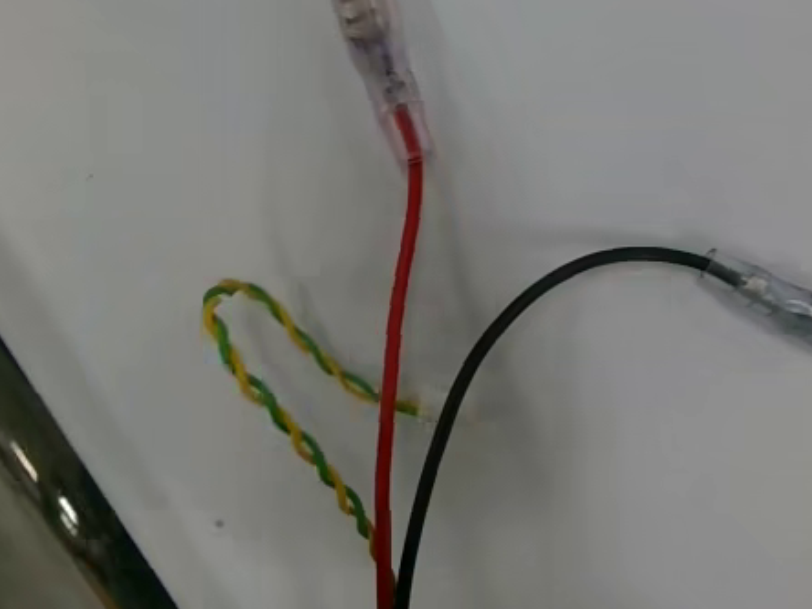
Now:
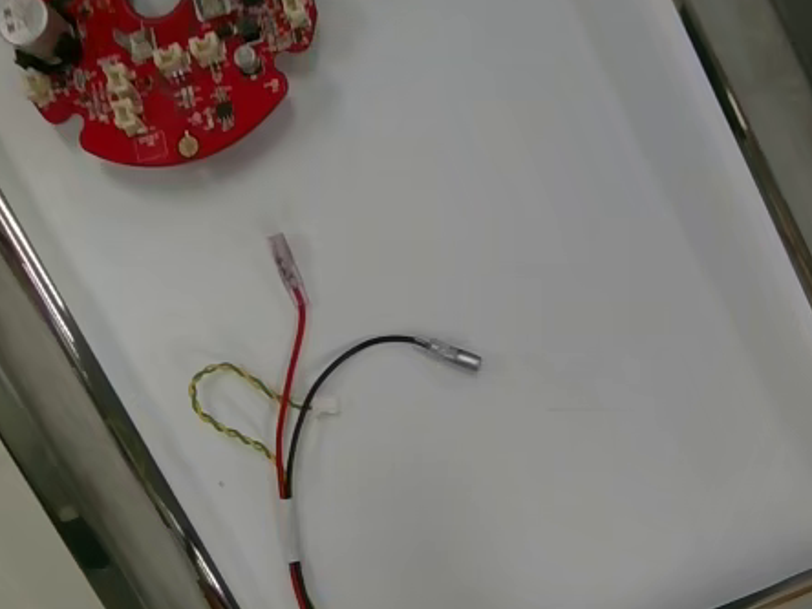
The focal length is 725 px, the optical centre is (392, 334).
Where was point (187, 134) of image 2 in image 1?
out of view
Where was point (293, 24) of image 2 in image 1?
out of view
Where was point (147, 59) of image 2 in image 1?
out of view
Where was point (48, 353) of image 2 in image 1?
out of view
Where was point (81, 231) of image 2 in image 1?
out of view
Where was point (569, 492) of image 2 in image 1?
out of view
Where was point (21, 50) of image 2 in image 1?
out of view
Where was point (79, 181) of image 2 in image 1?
out of view
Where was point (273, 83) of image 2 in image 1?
out of view
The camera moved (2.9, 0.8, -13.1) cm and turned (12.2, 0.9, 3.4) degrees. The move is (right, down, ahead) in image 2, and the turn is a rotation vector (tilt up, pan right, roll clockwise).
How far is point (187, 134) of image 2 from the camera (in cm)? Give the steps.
In image 1: out of view, so can't triangulate
Depth ≈ 21.0 cm
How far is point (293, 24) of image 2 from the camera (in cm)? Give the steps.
In image 1: out of view, so can't triangulate
Depth ≈ 20.4 cm
